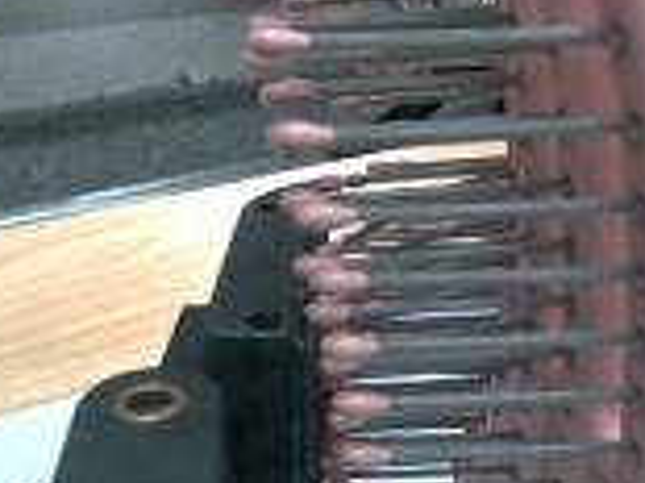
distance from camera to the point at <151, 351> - 0.3 m
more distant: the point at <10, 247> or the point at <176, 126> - the point at <176, 126>
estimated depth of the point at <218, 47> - 1.6 m
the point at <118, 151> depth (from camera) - 1.3 m
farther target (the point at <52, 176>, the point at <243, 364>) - the point at <52, 176>
